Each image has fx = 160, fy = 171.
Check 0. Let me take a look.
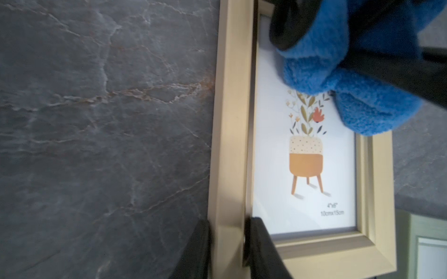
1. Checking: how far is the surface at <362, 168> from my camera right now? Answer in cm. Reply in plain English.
Maybe 13 centimeters.
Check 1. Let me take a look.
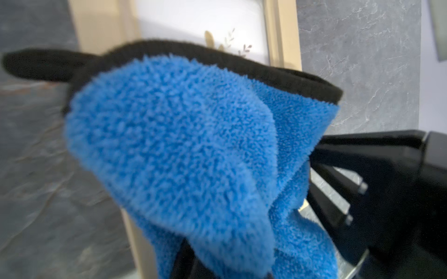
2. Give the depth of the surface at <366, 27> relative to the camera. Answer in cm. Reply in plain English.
23 centimeters from the camera.
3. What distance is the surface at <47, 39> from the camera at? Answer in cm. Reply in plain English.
Roughly 7 centimeters.
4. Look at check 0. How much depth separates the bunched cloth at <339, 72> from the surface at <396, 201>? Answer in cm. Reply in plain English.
Depth difference is 5 centimeters.
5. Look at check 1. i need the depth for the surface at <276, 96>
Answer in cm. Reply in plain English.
Depth: 7 centimeters.
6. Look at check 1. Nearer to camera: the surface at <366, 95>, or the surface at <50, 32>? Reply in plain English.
The surface at <50, 32> is closer.
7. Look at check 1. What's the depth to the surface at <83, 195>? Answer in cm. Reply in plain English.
The surface at <83, 195> sits about 8 centimeters away.
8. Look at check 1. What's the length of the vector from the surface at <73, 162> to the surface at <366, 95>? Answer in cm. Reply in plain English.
That's roughly 34 centimeters.
